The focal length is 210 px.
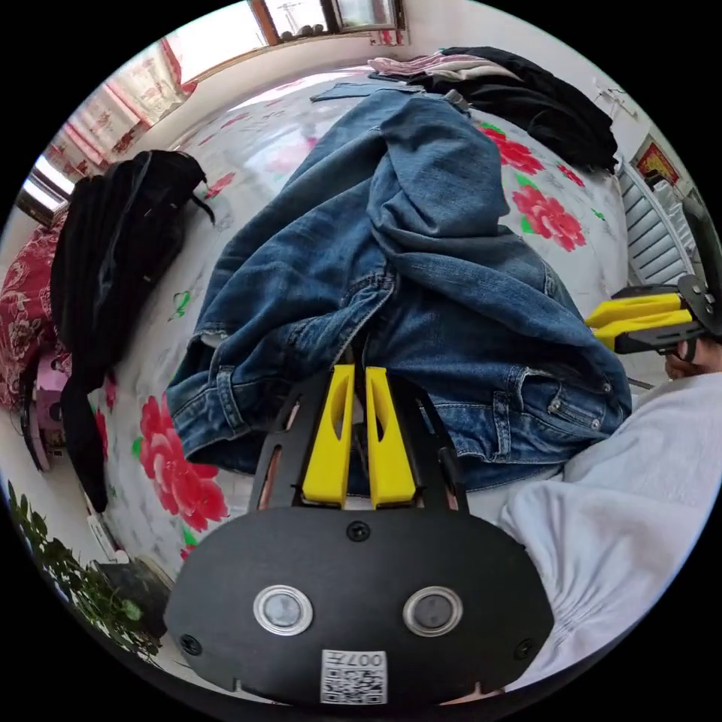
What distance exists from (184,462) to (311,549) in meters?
0.300

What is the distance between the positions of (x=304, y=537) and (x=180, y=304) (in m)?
0.364

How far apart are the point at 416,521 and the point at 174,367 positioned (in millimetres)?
339

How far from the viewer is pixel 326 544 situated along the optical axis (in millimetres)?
42

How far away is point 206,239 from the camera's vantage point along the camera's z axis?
0.262 meters

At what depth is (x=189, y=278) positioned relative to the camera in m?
0.251

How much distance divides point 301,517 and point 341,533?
1.2cm

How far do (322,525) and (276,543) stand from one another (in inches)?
0.53

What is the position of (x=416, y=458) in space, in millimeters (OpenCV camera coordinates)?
(19, 33, 71)

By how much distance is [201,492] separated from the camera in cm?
20.4

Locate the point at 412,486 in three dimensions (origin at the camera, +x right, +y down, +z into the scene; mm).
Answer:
(16, 40, 63)

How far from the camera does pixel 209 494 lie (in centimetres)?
20.3

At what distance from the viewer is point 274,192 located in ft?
0.847

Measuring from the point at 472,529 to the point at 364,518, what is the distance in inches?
1.23

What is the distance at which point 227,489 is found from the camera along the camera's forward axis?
201 mm

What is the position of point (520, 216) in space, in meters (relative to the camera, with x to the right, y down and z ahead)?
(0.225, -0.215, 0.203)

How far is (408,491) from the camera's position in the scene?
61 millimetres

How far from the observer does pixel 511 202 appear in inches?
8.19
